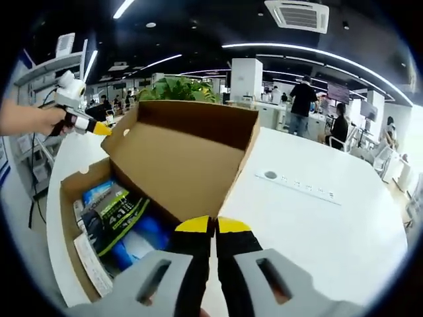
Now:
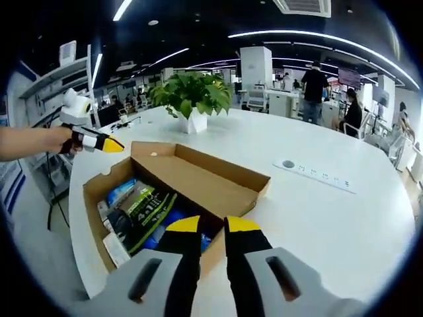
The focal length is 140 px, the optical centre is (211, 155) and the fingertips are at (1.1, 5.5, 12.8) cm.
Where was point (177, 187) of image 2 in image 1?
[150, 193]
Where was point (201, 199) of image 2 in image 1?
[173, 207]
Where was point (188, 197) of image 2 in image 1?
[160, 203]
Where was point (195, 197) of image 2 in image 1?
[168, 204]
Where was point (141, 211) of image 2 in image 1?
[113, 214]
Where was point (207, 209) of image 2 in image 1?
[176, 217]
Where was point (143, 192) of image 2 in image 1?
[118, 195]
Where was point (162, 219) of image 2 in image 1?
[133, 224]
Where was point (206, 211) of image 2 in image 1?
[176, 218]
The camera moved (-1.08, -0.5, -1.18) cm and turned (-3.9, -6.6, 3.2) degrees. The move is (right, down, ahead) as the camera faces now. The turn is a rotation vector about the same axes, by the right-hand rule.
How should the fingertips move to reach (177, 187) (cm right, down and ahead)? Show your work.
Same point in image 1: (150, 193)
Lens distortion: small
Without the rotation = (150, 193) rotated by (3.9, 6.6, -3.2) degrees = (171, 184)
Parallax in x = 171 - 177 = -6 px, too small to triangulate
Depth by eye: about 21.1 cm
Right of the camera: about -5.4 cm
Down from the camera: about 5.0 cm
From the fingertips = (right, down, depth) - fingertips = (-5.4, 5.0, 21.1) - (1.1, 5.5, 12.8) = (-6.5, -0.5, 8.3) cm
Between the fingers? no
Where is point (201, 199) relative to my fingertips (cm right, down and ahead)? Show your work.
Same point in image 1: (173, 207)
Lens distortion: small
Without the rotation = (173, 207) rotated by (3.9, 6.6, -3.2) degrees = (193, 197)
Parallax in x = 193 - 201 = -8 px, too small to triangulate
Depth by eye: about 19.4 cm
Right of the camera: about -1.4 cm
Down from the camera: about 6.3 cm
From the fingertips = (right, down, depth) - fingertips = (-1.4, 6.3, 19.4) - (1.1, 5.5, 12.8) = (-2.5, 0.8, 6.6) cm
Between the fingers? no
